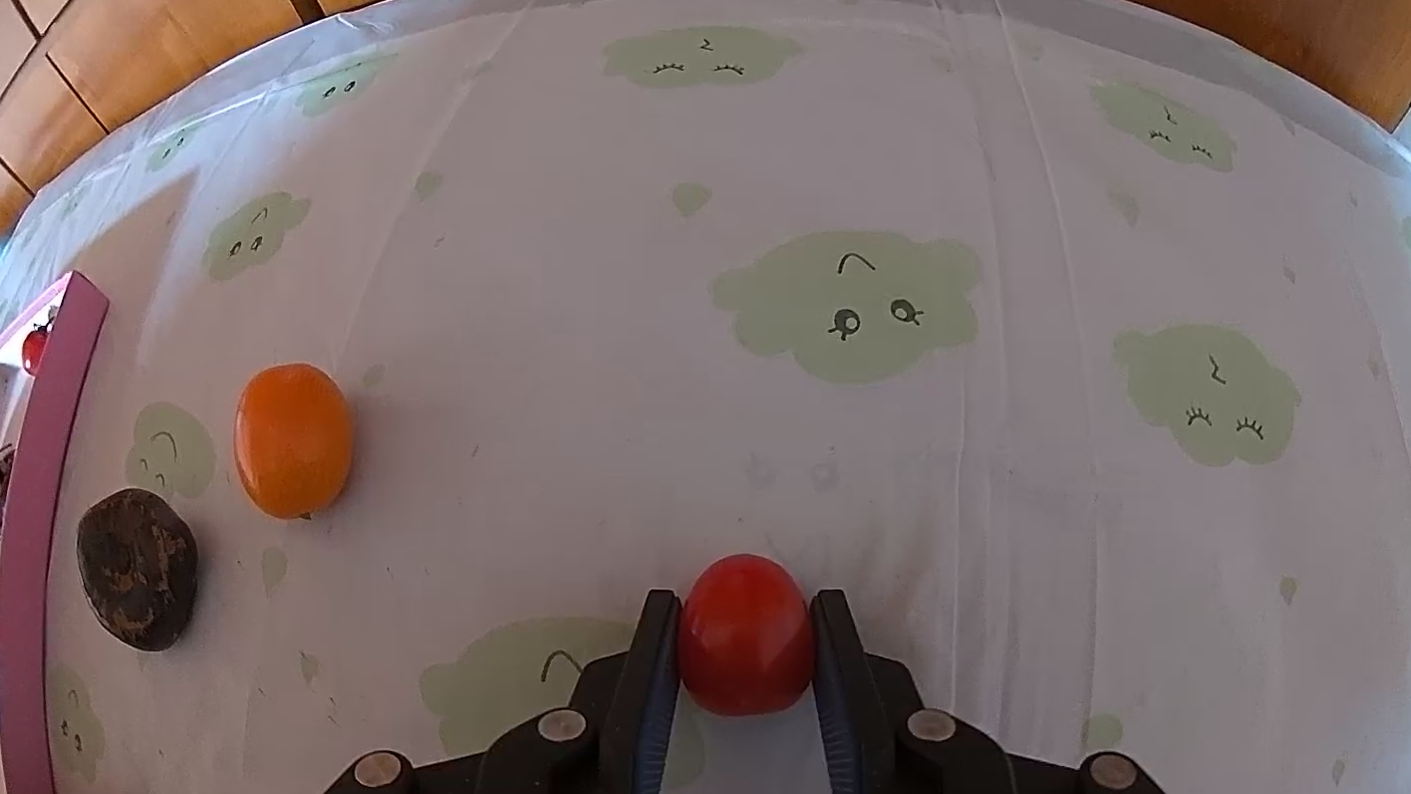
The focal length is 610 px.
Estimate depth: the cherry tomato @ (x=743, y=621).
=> I'd say 10.3 cm.
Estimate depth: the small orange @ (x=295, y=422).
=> I'd say 11.8 cm.
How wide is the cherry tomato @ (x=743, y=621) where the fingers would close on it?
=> Maybe 2.4 cm.
